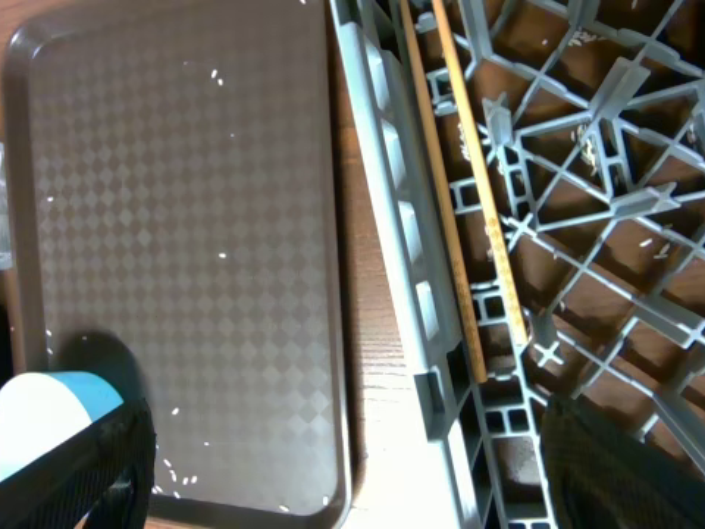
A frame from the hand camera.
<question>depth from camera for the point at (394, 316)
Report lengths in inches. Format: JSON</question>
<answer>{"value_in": 12.3}</answer>
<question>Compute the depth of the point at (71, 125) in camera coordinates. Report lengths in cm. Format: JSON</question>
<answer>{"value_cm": 39.3}</answer>
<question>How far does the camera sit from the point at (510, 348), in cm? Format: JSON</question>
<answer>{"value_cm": 28.1}</answer>
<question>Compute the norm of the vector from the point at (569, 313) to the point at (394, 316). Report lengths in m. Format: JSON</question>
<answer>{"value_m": 0.105}</answer>
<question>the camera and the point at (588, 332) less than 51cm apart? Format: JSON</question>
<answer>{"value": true}</answer>
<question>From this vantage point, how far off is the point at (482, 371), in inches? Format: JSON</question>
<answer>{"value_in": 10.8}</answer>
